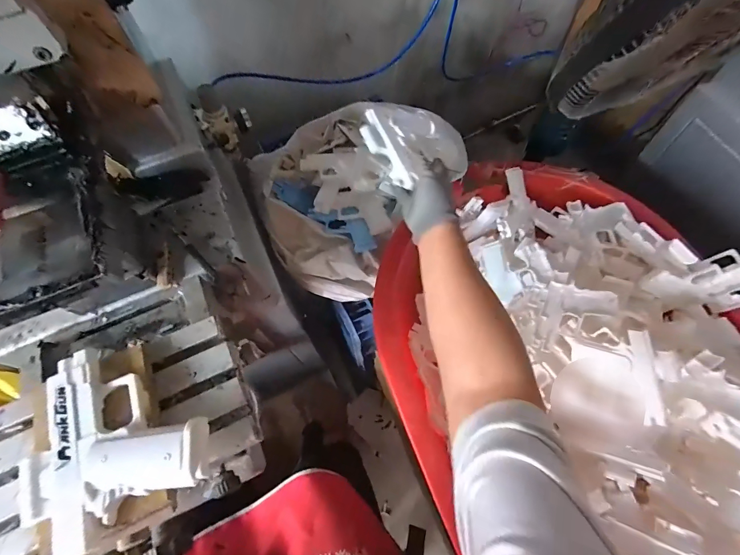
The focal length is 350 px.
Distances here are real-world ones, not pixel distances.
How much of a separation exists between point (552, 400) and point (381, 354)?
0.299 meters

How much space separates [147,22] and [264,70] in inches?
10.65

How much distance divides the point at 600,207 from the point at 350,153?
0.502m

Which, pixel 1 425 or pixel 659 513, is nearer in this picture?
pixel 1 425

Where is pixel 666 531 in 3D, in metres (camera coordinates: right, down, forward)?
(0.384, 0.330, 0.457)

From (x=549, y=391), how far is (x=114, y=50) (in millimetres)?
751

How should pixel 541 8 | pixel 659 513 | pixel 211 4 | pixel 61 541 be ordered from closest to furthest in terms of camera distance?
1. pixel 61 541
2. pixel 659 513
3. pixel 211 4
4. pixel 541 8

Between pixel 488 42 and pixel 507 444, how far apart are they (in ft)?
4.229

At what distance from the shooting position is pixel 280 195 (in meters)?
0.691

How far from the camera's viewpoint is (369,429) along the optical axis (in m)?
1.018

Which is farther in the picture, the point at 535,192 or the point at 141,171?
the point at 535,192

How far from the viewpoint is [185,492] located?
1.056 ft

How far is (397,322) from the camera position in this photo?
592mm

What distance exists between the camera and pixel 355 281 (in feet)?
2.245

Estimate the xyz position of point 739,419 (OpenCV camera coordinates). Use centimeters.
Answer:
(50.8, 19.6, 48.5)

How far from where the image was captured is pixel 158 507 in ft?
0.848

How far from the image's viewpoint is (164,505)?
0.257 m

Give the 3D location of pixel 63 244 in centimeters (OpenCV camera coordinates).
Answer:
(-28.4, -3.0, 32.6)

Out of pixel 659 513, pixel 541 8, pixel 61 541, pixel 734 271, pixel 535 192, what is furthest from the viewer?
pixel 541 8

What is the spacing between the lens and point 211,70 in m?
0.884

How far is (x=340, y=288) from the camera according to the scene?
67.3cm

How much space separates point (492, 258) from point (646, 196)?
62.0cm

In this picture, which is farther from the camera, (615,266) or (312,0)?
(312,0)
